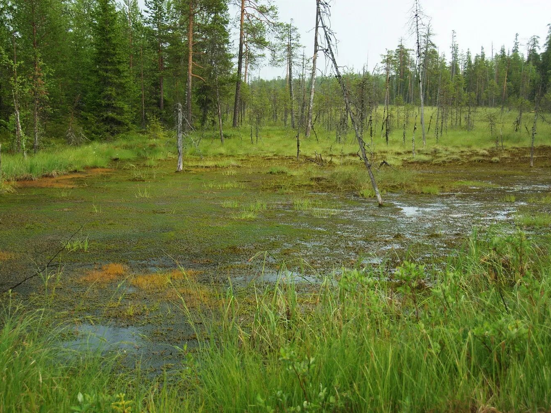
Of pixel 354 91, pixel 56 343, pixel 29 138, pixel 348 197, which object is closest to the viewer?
pixel 56 343

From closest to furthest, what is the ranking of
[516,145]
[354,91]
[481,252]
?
[481,252] < [516,145] < [354,91]

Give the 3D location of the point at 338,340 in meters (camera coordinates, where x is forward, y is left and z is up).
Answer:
(2.60, -0.39, -0.84)

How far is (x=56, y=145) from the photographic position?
24662mm

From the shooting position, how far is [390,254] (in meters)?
6.15

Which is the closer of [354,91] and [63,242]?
[63,242]

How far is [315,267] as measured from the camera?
561 cm

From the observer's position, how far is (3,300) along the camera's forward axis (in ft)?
14.9

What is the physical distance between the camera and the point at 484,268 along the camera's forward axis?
461 centimetres

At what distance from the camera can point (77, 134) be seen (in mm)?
29508

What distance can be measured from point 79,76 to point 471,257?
39949 mm

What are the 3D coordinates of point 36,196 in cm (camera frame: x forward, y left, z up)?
(1104, 616, 26)

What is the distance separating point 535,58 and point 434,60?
30607mm

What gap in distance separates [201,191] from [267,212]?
3772 mm

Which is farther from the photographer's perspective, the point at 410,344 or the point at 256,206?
the point at 256,206

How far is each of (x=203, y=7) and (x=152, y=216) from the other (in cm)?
1403

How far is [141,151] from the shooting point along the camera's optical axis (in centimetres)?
2316

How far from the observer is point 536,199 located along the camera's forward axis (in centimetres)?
1085

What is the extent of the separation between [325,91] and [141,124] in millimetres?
26378

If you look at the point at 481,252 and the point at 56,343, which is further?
the point at 481,252

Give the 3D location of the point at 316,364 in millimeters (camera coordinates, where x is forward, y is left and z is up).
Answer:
(2227, -216, -839)

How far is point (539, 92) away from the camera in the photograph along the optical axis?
50878mm

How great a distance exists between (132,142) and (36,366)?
25.2 meters
